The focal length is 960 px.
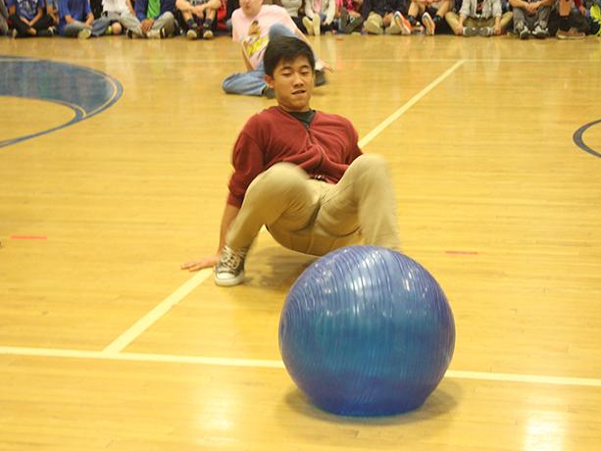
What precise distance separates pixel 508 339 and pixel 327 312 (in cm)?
99

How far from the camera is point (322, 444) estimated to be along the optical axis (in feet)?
9.15

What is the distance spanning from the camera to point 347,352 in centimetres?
278

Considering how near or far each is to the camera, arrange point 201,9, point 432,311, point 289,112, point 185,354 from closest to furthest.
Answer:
point 432,311
point 185,354
point 289,112
point 201,9

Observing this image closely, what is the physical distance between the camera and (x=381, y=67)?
426 inches

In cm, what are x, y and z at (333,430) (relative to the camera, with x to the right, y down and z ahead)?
(10, 61, 286)

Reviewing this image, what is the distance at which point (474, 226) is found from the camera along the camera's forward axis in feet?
16.0

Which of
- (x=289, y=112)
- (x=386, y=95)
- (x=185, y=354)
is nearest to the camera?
(x=185, y=354)

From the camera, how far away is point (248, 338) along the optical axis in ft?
11.8

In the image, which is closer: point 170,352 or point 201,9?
point 170,352

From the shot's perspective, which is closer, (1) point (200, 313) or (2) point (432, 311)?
(2) point (432, 311)

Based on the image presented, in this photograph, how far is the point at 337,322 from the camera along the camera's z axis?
9.14ft

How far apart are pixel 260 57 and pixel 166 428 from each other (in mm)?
6442

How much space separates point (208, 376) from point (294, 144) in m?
1.25

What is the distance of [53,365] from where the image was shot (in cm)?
340

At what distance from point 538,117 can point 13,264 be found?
4557mm

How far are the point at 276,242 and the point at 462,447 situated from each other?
2.19 meters

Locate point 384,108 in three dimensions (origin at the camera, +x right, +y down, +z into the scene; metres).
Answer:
(0.71, -0.99, 8.15)

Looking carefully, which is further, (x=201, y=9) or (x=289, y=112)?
(x=201, y=9)

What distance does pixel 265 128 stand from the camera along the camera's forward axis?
412cm

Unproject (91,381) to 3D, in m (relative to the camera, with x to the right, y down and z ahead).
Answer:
(-0.71, 0.53, 3.25)

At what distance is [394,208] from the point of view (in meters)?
3.69

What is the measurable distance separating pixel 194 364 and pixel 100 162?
3.47 m
